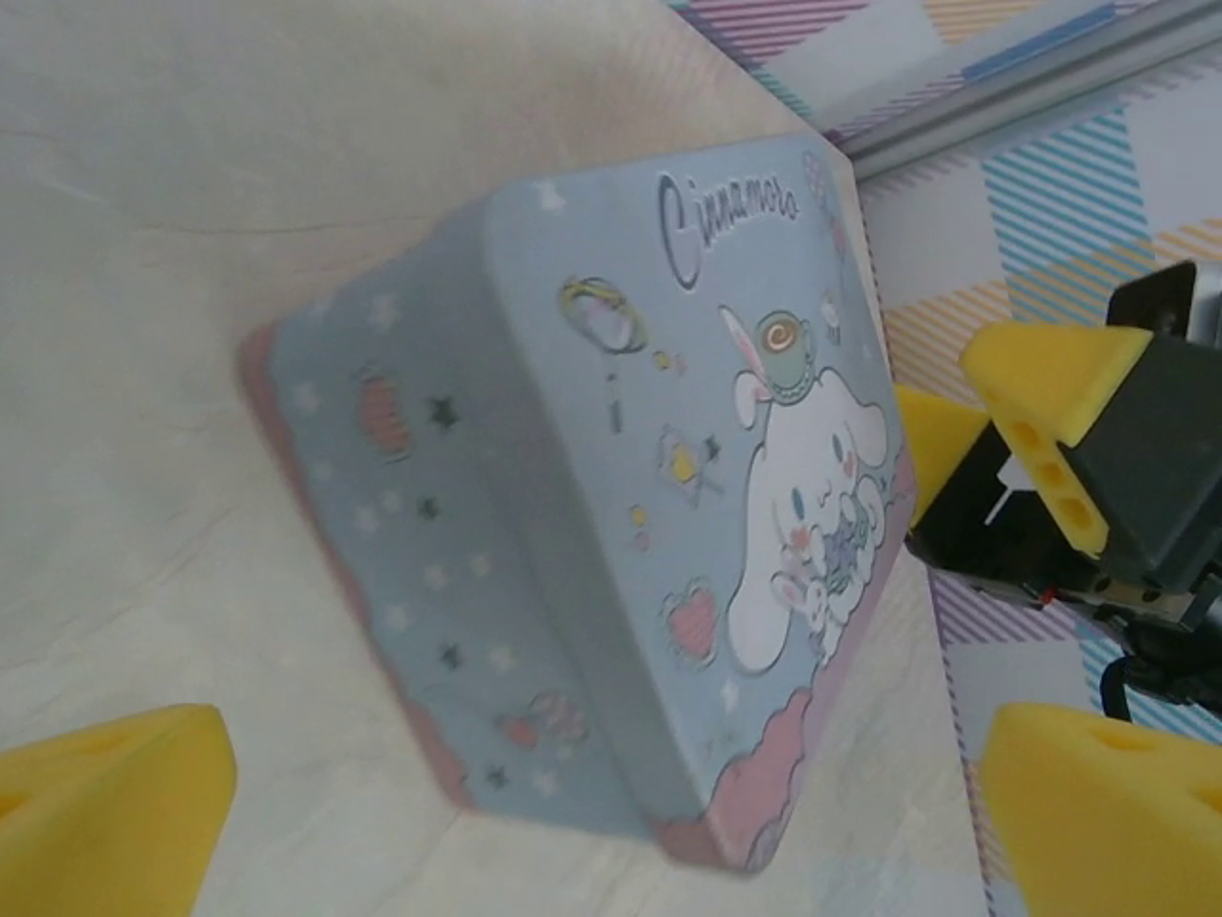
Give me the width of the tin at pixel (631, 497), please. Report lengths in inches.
Approx. 4.5 in.
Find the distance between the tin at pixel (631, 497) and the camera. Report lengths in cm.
Approx. 12.0 cm.
